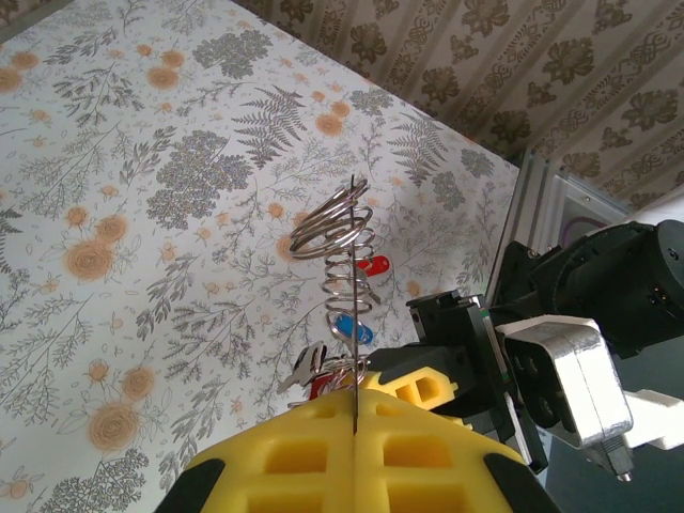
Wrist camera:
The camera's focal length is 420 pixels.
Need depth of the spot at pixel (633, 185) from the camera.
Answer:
0.703 meters
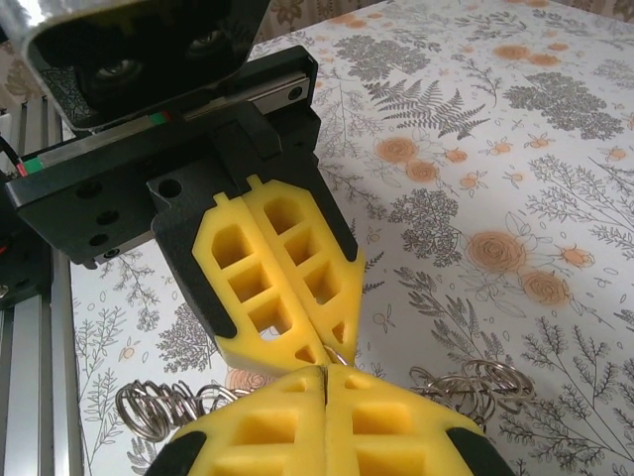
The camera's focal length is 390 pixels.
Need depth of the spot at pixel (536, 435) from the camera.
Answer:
0.209 meters
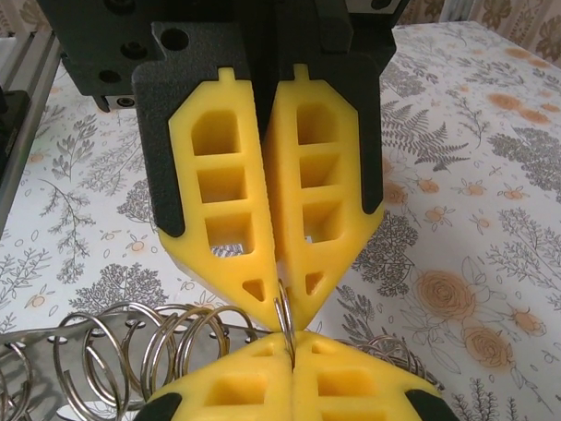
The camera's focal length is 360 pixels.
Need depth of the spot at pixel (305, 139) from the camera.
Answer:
0.097 meters
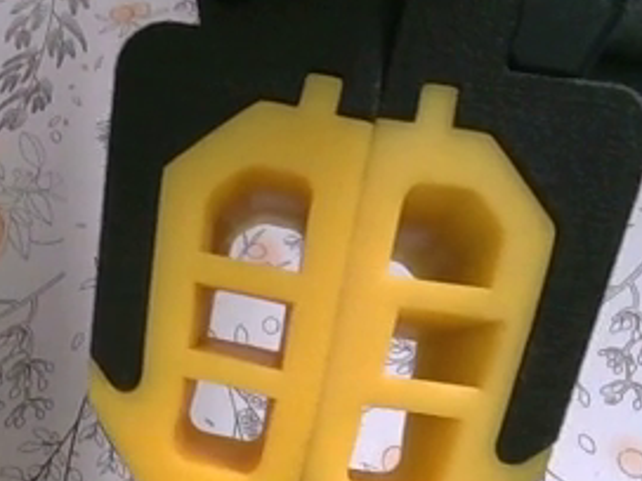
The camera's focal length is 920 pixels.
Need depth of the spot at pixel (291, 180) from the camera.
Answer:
0.097 meters
